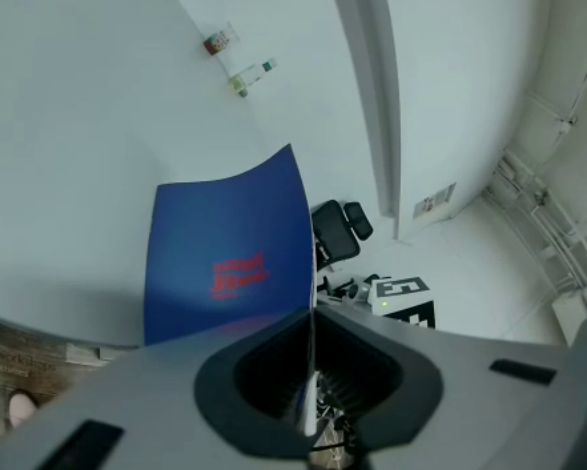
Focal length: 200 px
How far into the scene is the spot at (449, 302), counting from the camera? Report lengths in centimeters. 212 cm
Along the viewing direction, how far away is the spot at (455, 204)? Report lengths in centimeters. 222 cm
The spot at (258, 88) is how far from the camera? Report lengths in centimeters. 79 cm
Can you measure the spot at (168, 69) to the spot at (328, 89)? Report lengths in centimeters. 85 cm
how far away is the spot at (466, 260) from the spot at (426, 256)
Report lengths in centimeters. 57 cm
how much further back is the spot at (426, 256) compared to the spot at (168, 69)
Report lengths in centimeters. 215 cm
